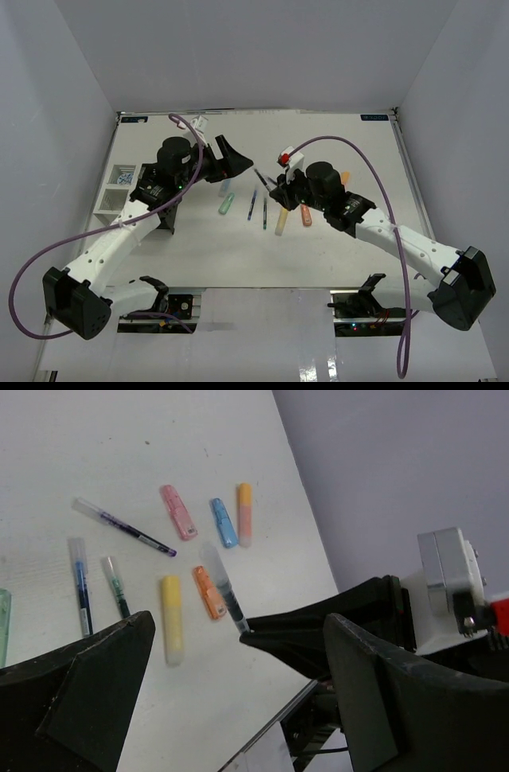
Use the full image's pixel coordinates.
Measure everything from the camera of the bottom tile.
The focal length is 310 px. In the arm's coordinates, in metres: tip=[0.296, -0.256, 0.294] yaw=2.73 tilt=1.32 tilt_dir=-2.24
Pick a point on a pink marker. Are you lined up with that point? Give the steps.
Pink marker: at (179, 511)
Where the gripper would land if lowered vertically: (62, 656)
Gap right in the picture ≈ 0.113 m
Gap up in the picture ≈ 0.217 m
Picture right, in the arm's axes = (cos(yaw), sin(yaw)) = (cos(2.73), sin(2.73)) = (-0.916, 0.400)
Picture up, in the arm's axes = (-sin(yaw), cos(yaw)) = (-0.400, -0.916)
Move = gap right · picture right + gap up · picture up = 0.113 · (-0.916, 0.400) + 0.217 · (-0.400, -0.916) = (-0.190, -0.154) m
Target = tip + move = (0.296, -0.256) + (-0.190, -0.154) = (0.106, -0.410) m
Distance to move = √((-0.190)² + (-0.154)²) = 0.245 m
Lined up (within 0.02 m)? 0.245 ≥ 0.02, so no
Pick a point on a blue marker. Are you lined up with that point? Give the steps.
Blue marker: at (224, 522)
Where the gripper would land if lowered vertically: (62, 656)
Gap right in the picture ≈ 0.198 m
Gap up in the picture ≈ 0.232 m
Picture right, in the arm's axes = (cos(yaw), sin(yaw)) = (cos(2.73), sin(2.73)) = (-0.916, 0.400)
Picture up, in the arm's axes = (-sin(yaw), cos(yaw)) = (-0.400, -0.916)
Move = gap right · picture right + gap up · picture up = 0.198 · (-0.916, 0.400) + 0.232 · (-0.400, -0.916) = (-0.274, -0.133) m
Target = tip + move = (0.296, -0.256) + (-0.274, -0.133) = (0.022, -0.389) m
Distance to move = √((-0.274)² + (-0.133)²) = 0.305 m
Lined up (within 0.02 m)? 0.305 ≥ 0.02, so no
